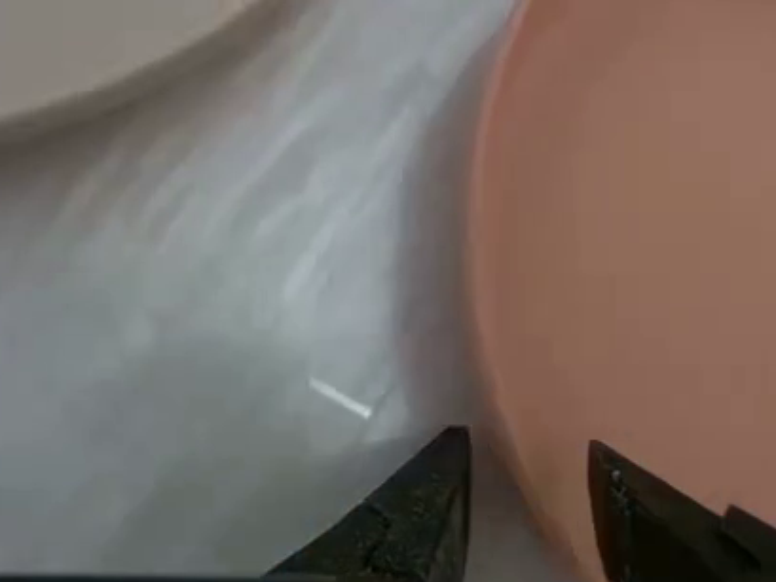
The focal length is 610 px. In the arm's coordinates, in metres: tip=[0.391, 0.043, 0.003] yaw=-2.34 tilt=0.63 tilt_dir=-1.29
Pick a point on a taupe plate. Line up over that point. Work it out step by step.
Taupe plate: at (23, 59)
Going straight down, the gripper lands at: (513, 449)
Error right in the picture ~ -0.083 m
Error up in the picture ~ 0.058 m
Picture right, in the arm's axes = (cos(yaw), sin(yaw)) = (cos(-2.34), sin(-2.34)) = (-0.696, -0.718)
Picture up, in the arm's axes = (-sin(yaw), cos(yaw)) = (0.718, -0.696)
Move = error right * picture right + error up * picture up = -0.083 * (-0.696, -0.718) + 0.058 * (0.718, -0.696) = (0.099, 0.019) m
New position = tip + move = (0.391, 0.043) + (0.099, 0.019) = (0.490, 0.062) m
Distance to move = sqrt(0.099**2 + 0.019**2) = 0.101 m
Lined up before moving (within 0.02 m)? 0.101 >= 0.02, so no
